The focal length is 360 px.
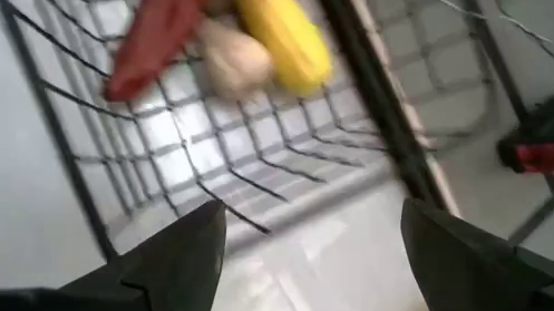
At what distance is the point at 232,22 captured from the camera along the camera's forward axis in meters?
0.28

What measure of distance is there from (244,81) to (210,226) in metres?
0.19

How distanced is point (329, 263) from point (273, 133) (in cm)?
12.2

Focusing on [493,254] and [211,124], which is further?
[211,124]

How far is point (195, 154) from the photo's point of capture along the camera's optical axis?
0.28 meters

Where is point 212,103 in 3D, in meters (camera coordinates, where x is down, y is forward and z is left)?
(-0.041, 0.281, 0.050)

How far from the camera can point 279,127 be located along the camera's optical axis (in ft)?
0.99

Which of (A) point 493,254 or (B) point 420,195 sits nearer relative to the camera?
(A) point 493,254

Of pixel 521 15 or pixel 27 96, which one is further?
pixel 521 15

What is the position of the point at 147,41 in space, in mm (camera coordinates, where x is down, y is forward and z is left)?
(-75, 238, 86)

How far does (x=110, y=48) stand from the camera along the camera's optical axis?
0.26 meters

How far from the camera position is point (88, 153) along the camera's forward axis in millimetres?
250

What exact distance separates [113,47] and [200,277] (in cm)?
23.0

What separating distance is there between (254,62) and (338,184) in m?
0.13

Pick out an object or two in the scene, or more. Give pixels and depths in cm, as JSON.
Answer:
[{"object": "yellow corn", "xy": [282, 25], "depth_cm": 26.7}, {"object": "red chilli", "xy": [152, 33], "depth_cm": 23.8}, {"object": "pale garlic", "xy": [234, 57], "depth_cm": 25.6}]

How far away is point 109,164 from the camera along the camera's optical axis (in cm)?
25.4

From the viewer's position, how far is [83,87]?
0.25m

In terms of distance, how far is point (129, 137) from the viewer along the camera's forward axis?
0.26 meters
